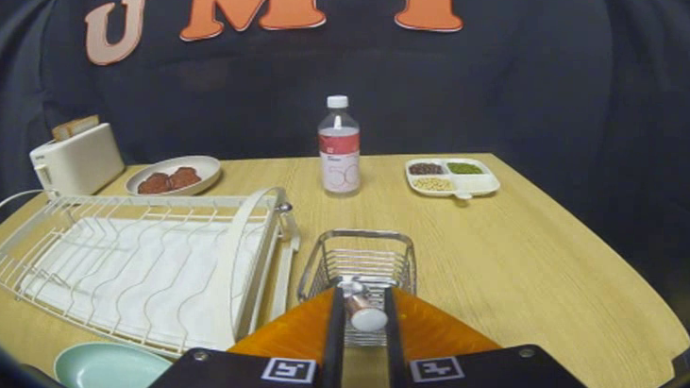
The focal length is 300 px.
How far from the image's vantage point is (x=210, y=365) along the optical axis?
71 millimetres

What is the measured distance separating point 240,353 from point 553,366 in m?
0.103

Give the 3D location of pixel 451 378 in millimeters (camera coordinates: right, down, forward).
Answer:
(30, 51, 66)

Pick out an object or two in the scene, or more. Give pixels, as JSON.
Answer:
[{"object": "wire basket", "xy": [361, 258]}, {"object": "white dish rack", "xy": [140, 264]}, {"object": "spoon", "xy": [366, 318]}, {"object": "white toaster", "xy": [77, 159]}, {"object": "plastic bottle", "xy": [339, 146]}, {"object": "pale green plate", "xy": [106, 373]}]

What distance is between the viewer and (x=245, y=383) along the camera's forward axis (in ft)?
0.213

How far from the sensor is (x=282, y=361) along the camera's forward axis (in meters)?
0.077

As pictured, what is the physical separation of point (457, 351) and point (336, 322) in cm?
5.0

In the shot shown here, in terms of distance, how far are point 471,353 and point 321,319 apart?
0.205ft

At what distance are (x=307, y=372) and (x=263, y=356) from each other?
0.074 feet

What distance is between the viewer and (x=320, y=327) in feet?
0.352

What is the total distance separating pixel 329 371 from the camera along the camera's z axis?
8.0cm

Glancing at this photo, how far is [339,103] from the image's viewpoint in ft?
1.496

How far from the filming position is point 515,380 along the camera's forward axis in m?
0.058

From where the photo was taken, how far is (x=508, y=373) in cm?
6.2

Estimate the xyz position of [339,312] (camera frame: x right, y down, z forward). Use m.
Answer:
(-0.003, 0.051, 0.121)
